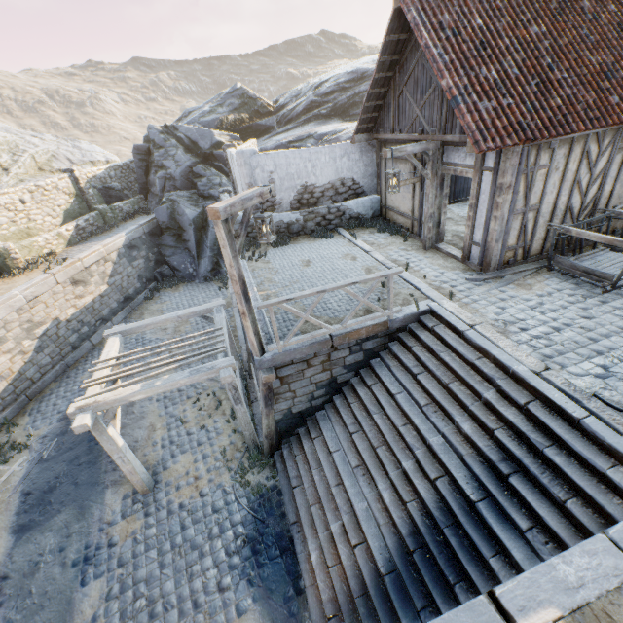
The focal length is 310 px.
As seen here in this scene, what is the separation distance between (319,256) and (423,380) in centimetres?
557

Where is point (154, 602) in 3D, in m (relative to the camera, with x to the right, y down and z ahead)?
(-2.95, 5.46, 5.85)

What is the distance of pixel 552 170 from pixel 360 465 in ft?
25.0

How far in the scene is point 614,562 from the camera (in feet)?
9.87

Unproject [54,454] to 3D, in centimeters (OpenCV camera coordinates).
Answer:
(-744, 414, 904)

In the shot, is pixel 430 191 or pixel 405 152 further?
pixel 430 191

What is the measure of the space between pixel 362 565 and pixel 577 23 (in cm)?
1245

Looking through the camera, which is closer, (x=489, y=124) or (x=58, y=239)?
(x=489, y=124)

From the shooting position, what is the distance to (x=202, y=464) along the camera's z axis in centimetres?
812

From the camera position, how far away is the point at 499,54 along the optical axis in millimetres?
6711

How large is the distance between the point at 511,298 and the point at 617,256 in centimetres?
324

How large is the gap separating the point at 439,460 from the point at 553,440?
1.67 metres

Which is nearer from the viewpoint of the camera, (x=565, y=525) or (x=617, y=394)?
(x=565, y=525)

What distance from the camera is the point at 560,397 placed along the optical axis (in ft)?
15.0

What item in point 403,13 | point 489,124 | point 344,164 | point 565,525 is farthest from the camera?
point 344,164

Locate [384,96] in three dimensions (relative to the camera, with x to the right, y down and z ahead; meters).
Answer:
(2.21, -6.53, 9.48)

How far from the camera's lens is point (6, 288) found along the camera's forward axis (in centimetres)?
1168

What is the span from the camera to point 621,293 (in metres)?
6.51

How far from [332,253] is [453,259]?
3.69 meters

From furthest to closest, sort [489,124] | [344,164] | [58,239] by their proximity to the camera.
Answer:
[58,239] > [344,164] > [489,124]

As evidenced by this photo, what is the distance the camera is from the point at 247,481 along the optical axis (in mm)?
7344

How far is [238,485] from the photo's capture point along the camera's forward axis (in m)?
7.54

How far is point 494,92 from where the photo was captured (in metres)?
6.40
